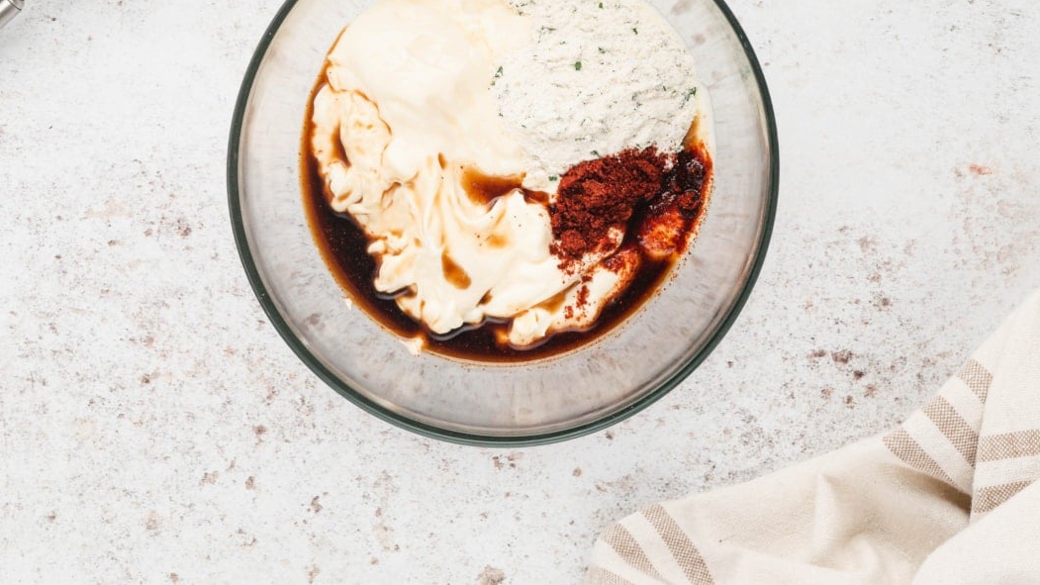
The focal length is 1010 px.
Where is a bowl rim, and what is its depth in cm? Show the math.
Position in the image: (360, 397)
Endpoints: (241, 93), (754, 274)
Span in the image = √((754 − 241)² + (274 − 93)²) = 544 px
Actual span ≈ 21.2 cm
Depth = focal length × actual span / span in the image = 1010 × 21.2 / 544 = 39.4 cm
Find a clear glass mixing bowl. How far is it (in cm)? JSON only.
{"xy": [498, 385], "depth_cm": 41.3}
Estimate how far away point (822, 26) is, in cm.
42.8
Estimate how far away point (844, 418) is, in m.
0.433
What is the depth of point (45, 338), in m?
0.438
